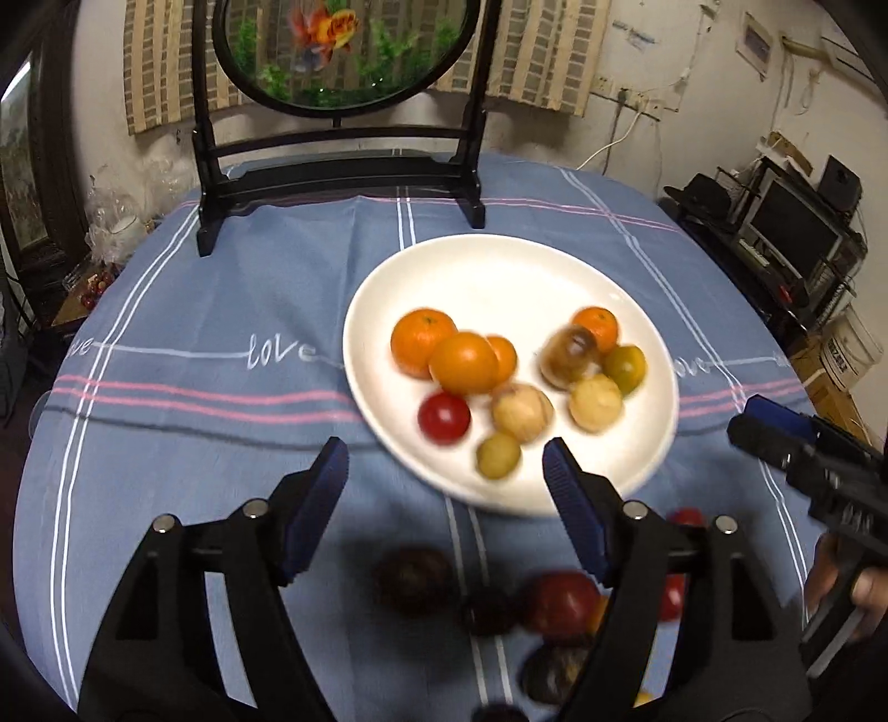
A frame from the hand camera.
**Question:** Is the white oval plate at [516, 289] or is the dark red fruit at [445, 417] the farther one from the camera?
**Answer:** the white oval plate

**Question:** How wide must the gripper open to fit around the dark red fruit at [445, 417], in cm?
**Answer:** 3.0 cm

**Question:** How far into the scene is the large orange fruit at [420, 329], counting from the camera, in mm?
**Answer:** 213 mm

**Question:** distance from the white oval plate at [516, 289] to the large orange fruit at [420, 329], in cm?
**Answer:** 12.9 cm

